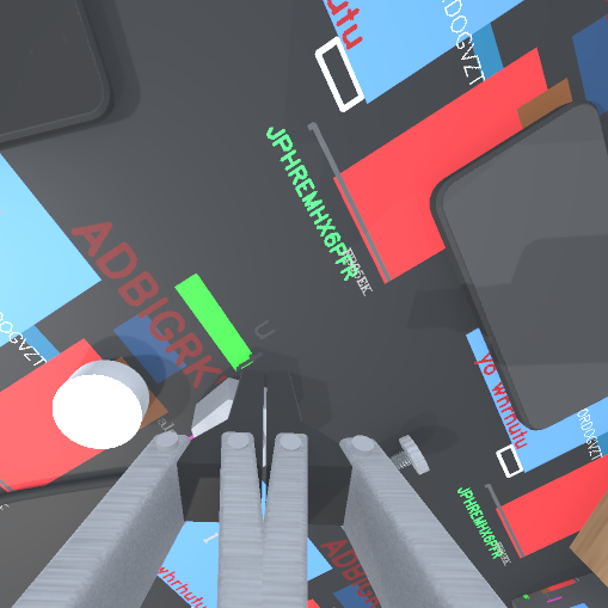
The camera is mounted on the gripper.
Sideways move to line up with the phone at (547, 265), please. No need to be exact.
0.13 meters to the right.
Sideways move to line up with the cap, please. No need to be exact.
0.07 meters to the left.
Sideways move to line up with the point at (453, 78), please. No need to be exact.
0.07 meters to the right.
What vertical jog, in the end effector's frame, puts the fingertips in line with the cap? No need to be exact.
0.03 meters down.
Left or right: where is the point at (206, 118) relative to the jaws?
Left.
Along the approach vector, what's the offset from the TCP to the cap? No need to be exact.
Approximately 0.03 meters.
